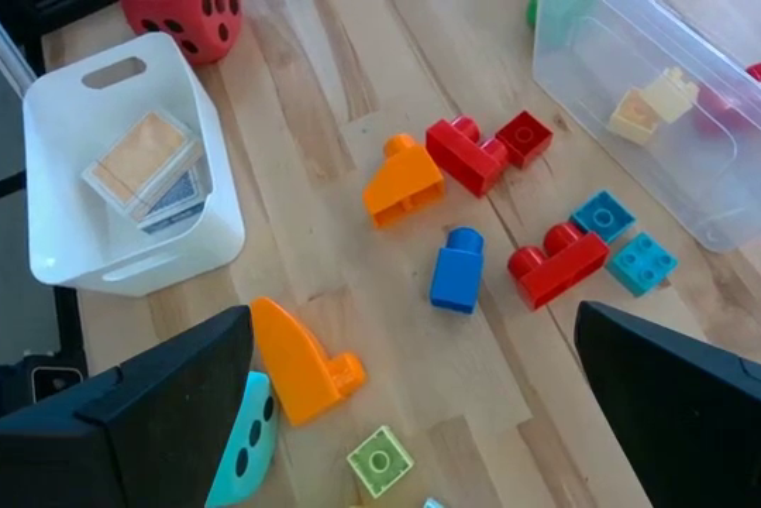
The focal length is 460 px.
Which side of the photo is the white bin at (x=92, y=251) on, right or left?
left

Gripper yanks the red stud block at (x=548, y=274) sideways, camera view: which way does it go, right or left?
left

